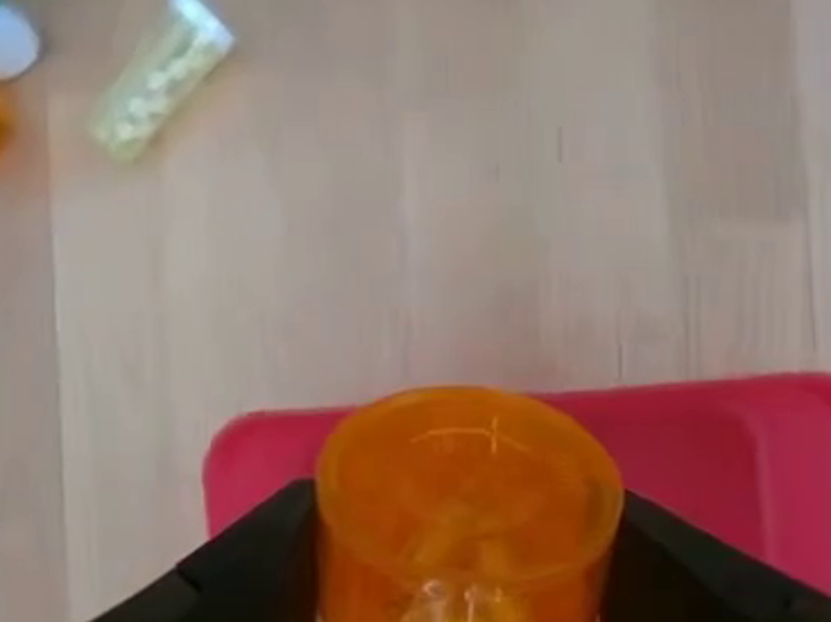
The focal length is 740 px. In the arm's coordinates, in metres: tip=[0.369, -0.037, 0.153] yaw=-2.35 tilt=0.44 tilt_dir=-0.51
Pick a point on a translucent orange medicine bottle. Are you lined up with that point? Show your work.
Translucent orange medicine bottle: at (465, 573)
Spot straight below the gripper: (466, 524)
Gap right in the picture ≈ 0.000 m
Gap up in the picture ≈ -0.004 m
Picture right, in the arm's axes = (cos(yaw), sin(yaw)) = (cos(-2.35), sin(-2.35)) = (-0.703, -0.711)
Picture up, in the arm's axes = (-sin(yaw), cos(yaw)) = (0.711, -0.703)
Move = gap right × picture right + gap up × picture up = 0.000 × (-0.703, -0.711) + (-0.004) × (0.711, -0.703) = (-0.003, 0.003) m
New position = tip + move = (0.369, -0.037) + (-0.003, 0.003) = (0.366, -0.034) m
Distance to move = √((-0.003)² + 0.003²) = 0.004 m
Lined up (within 0.02 m)? 0.004 < 0.02, so yes
